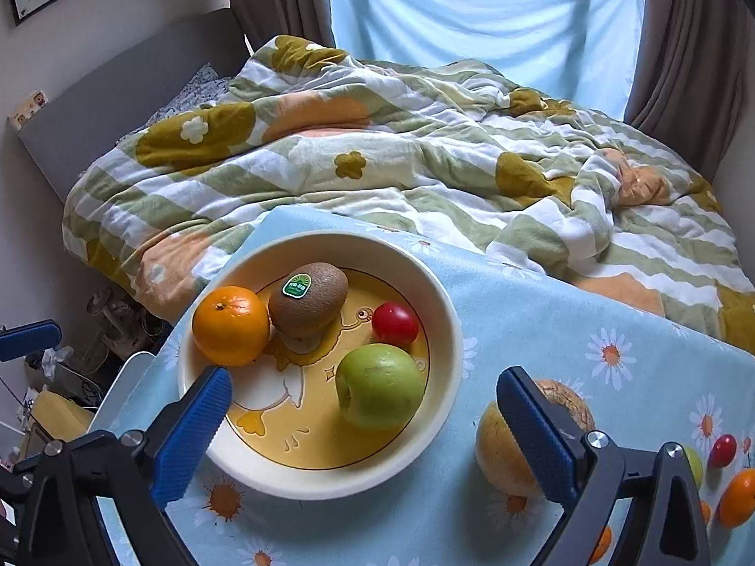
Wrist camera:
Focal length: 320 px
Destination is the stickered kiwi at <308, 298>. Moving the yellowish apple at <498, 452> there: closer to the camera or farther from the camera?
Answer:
farther
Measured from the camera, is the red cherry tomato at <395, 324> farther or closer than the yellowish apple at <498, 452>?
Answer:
farther
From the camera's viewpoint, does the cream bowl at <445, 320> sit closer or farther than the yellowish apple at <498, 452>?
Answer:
farther
